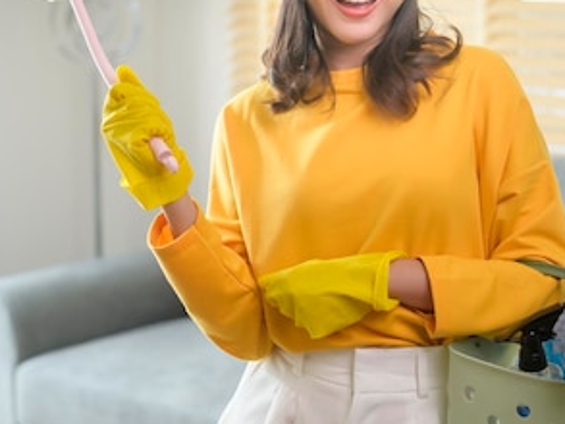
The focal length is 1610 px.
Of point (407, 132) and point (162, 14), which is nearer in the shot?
point (407, 132)

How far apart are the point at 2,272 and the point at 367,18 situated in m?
2.64

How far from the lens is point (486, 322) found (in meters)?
1.73

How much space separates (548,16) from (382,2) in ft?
6.12

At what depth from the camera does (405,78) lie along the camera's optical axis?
1800 millimetres

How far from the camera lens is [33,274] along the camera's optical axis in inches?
144

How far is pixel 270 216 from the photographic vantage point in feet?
6.05

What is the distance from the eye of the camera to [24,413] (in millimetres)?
3529

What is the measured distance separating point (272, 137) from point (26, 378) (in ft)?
5.84

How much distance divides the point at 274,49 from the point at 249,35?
2.40 metres

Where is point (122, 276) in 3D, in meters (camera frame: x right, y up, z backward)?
(-0.37, -0.15, -3.73)

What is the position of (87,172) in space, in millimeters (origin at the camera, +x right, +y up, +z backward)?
(-541, 110, -4484)

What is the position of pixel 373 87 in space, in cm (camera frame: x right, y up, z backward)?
(10, 14, -181)

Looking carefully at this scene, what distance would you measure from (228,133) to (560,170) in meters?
1.57

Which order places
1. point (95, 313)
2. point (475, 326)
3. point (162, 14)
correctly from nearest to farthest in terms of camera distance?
point (475, 326) → point (95, 313) → point (162, 14)

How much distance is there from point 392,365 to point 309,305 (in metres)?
0.13

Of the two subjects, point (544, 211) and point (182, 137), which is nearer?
point (544, 211)

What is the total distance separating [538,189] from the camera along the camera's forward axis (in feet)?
5.96

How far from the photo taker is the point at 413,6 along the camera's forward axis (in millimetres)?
1886

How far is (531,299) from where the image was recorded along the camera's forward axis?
1752mm

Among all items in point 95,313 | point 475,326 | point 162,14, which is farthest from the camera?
point 162,14

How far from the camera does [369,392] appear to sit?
5.82 ft
